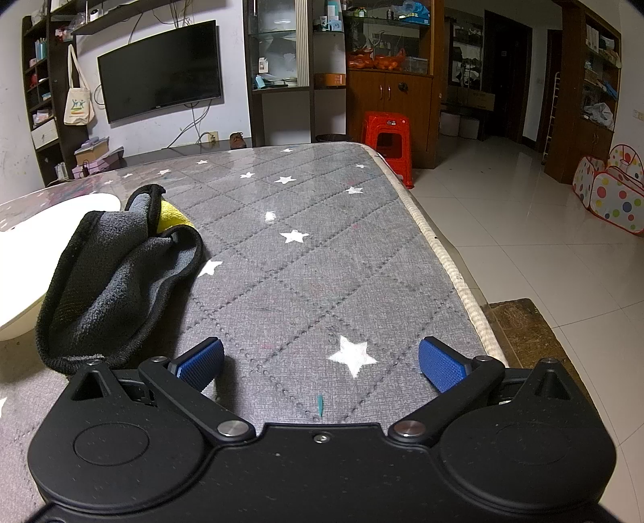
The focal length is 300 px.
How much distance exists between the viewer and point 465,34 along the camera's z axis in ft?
9.321

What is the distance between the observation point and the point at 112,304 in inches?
4.83

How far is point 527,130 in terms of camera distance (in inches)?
135.83

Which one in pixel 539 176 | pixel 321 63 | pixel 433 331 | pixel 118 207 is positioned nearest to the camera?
pixel 433 331

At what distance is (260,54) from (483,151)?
2.707 metres

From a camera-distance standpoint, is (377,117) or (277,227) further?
(377,117)

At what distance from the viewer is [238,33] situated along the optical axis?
1.592m

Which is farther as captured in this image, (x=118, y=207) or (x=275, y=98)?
(x=275, y=98)

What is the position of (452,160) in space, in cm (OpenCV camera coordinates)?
(125.6, -101.5, 257.5)

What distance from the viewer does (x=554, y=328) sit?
3.155ft

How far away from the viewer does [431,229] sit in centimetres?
25.2

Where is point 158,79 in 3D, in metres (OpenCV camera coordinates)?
(-1.215, -1.398, 1.679)

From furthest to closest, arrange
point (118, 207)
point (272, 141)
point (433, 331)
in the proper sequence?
1. point (272, 141)
2. point (118, 207)
3. point (433, 331)

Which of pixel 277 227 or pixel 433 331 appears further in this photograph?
pixel 277 227

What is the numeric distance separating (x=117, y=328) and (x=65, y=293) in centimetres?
3.4

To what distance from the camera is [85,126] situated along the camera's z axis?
5.898ft

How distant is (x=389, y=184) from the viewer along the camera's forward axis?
1.108 feet

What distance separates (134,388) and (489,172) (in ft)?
9.663

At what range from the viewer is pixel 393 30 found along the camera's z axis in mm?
1795

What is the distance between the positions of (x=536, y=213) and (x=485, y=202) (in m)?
0.439

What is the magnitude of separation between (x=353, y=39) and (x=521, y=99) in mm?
3237

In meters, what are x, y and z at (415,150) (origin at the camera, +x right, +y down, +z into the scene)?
(0.741, -0.922, 2.187)

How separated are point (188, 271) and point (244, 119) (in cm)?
216.3
